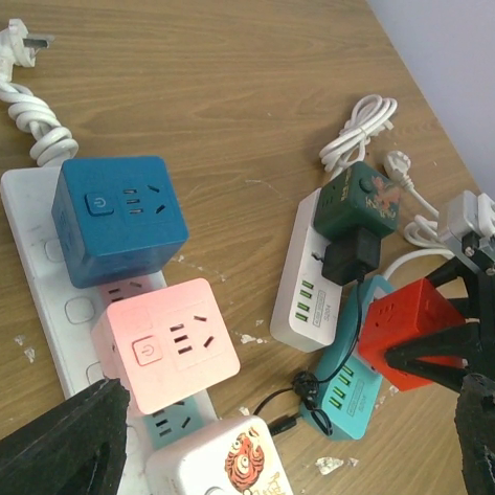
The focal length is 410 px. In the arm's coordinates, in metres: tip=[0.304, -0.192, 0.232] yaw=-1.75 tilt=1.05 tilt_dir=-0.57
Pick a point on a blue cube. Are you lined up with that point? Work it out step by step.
Blue cube: at (118, 220)
Where the gripper would land, going straight down: (103, 446)
Offset right in the picture ≈ -0.030 m, after correcting for the viewing angle (in raw pixels, the point is right of the landing spot)
Offset up in the picture ≈ 0.109 m
Picture right, in the arm's axes = (cos(yaw), sin(yaw)) = (cos(-1.75), sin(-1.75)) = (-0.178, -0.984)
Picture up, in the arm's axes = (-sin(yaw), cos(yaw)) = (0.984, -0.178)
Move = offset right × picture right + offset up × picture up = -0.030 × (-0.178, -0.984) + 0.109 × (0.984, -0.178) = (0.113, 0.010) m
Target = tip + move = (0.304, -0.192) + (0.113, 0.010) = (0.417, -0.182) m
Length of the move = √(0.113² + 0.010²) = 0.113 m
Lined up (within 0.02 m)? 0.113 ≥ 0.02, so no
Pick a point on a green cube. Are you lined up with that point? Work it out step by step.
Green cube: at (360, 198)
Where the gripper would land, going straight down: (103, 446)
Offset right in the picture ≈ 0.153 m
Offset up in the picture ≈ 0.191 m
Picture right, in the arm's axes = (cos(yaw), sin(yaw)) = (cos(-1.75), sin(-1.75)) = (-0.178, -0.984)
Picture up, in the arm's axes = (-sin(yaw), cos(yaw)) = (0.984, -0.178)
Move = offset right × picture right + offset up × picture up = 0.153 × (-0.178, -0.984) + 0.191 × (0.984, -0.178) = (0.161, -0.185) m
Target = tip + move = (0.304, -0.192) + (0.161, -0.185) = (0.465, -0.377) m
Length of the move = √(0.161² + (-0.185)²) = 0.245 m
Lined up (within 0.02 m)? 0.245 ≥ 0.02, so no
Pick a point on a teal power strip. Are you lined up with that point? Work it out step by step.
Teal power strip: at (346, 398)
Where the gripper would land, going straight down: (103, 446)
Offset right in the picture ≈ 0.178 m
Offset up in the picture ≈ 0.039 m
Picture right, in the arm's axes = (cos(yaw), sin(yaw)) = (cos(-1.75), sin(-1.75)) = (-0.178, -0.984)
Picture up, in the arm's axes = (-sin(yaw), cos(yaw)) = (0.984, -0.178)
Move = offset right × picture right + offset up × picture up = 0.178 × (-0.178, -0.984) + 0.039 × (0.984, -0.178) = (0.007, -0.182) m
Target = tip + move = (0.304, -0.192) + (0.007, -0.182) = (0.311, -0.374) m
Length of the move = √(0.007² + (-0.182)²) = 0.182 m
Lined up (within 0.02 m)? 0.182 ≥ 0.02, so no
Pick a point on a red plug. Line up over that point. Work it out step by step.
Red plug: at (417, 311)
Where the gripper would land, going straight down: (103, 446)
Offset right in the picture ≈ 0.182 m
Offset up in the picture ≈ 0.090 m
Picture right, in the arm's axes = (cos(yaw), sin(yaw)) = (cos(-1.75), sin(-1.75)) = (-0.178, -0.984)
Picture up, in the arm's axes = (-sin(yaw), cos(yaw)) = (0.984, -0.178)
Move = offset right × picture right + offset up × picture up = 0.182 × (-0.178, -0.984) + 0.090 × (0.984, -0.178) = (0.056, -0.195) m
Target = tip + move = (0.304, -0.192) + (0.056, -0.195) = (0.360, -0.387) m
Length of the move = √(0.056² + (-0.195)²) = 0.203 m
Lined up before the move (within 0.02 m)? 0.203 ≥ 0.02, so no
